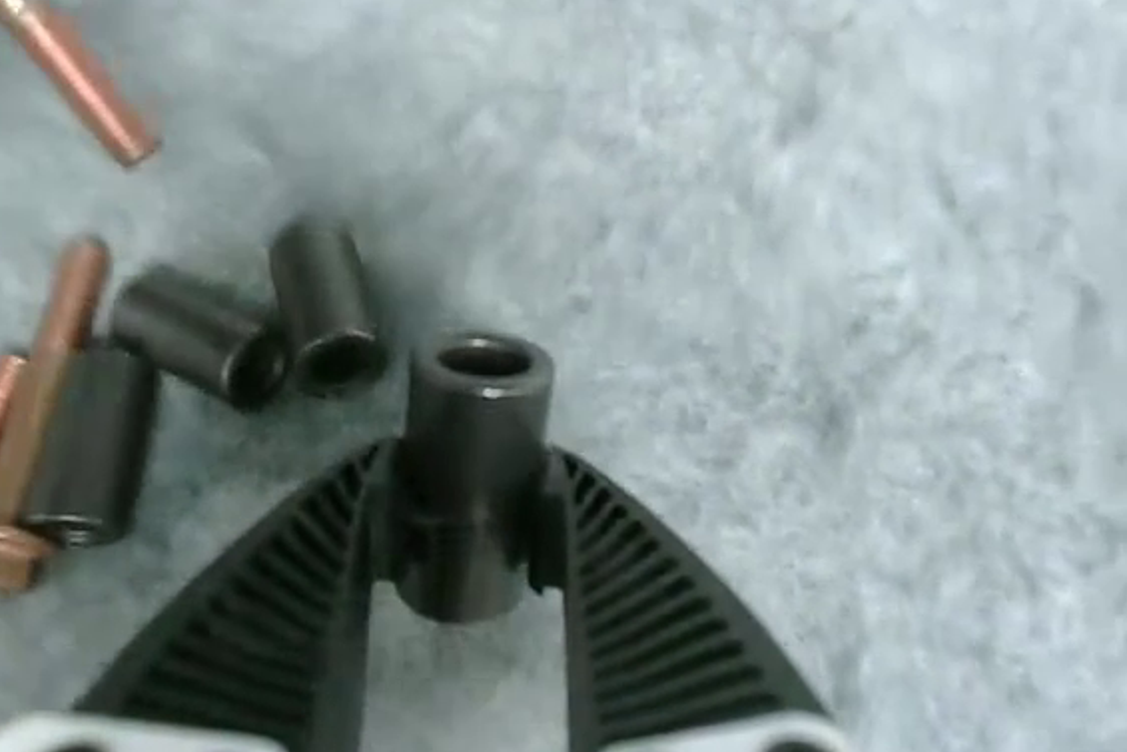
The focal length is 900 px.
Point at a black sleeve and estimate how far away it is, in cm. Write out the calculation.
Location: (477, 399)
Endpoints: (457, 624), (479, 331)
Size in pixels = √((479 − 457)² + (624 − 331)²) = 294 px
Real size ≈ 4.0 cm
Distance = focal length × real size ÷ size in pixels = 900 × 4.0 ÷ 294 = 12.2 cm
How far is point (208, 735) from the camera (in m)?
0.076
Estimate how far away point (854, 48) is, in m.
0.232
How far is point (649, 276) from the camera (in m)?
0.200
